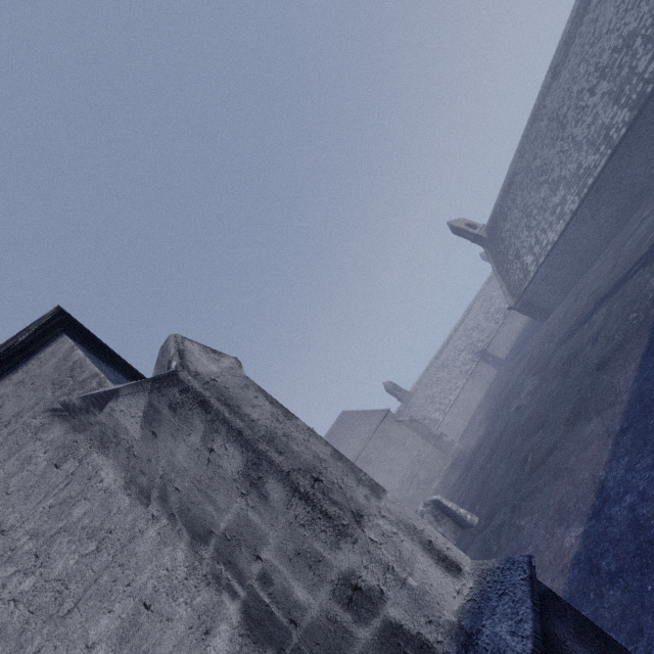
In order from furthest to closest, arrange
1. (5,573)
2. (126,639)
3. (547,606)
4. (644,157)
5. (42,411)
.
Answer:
(644,157) > (42,411) > (5,573) > (126,639) > (547,606)

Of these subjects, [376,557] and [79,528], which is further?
[79,528]

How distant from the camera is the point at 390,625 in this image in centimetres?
184

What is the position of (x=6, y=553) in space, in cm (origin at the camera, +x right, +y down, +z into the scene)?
(-277, 196, 283)

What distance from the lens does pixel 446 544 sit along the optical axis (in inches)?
82.1

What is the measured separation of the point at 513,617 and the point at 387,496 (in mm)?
864

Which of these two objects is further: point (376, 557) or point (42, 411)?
point (42, 411)

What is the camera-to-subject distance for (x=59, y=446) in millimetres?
3324

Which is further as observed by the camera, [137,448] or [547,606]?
[137,448]

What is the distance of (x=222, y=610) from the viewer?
8.19 feet

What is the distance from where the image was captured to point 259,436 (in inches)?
89.3

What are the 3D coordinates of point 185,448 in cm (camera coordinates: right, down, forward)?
(-114, 97, 263)

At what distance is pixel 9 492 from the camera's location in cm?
312

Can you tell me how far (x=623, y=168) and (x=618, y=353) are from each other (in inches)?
634

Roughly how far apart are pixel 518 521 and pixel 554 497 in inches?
71.6

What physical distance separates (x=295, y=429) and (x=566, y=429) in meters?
11.2

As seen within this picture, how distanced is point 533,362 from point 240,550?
25.4 meters

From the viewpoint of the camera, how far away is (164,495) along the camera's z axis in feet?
9.34

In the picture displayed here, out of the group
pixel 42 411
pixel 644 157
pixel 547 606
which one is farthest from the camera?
pixel 644 157

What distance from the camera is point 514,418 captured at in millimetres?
18203

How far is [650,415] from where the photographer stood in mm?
6578

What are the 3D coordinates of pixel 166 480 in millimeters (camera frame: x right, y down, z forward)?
(-1381, 1320, 2807)

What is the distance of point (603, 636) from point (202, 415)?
273cm
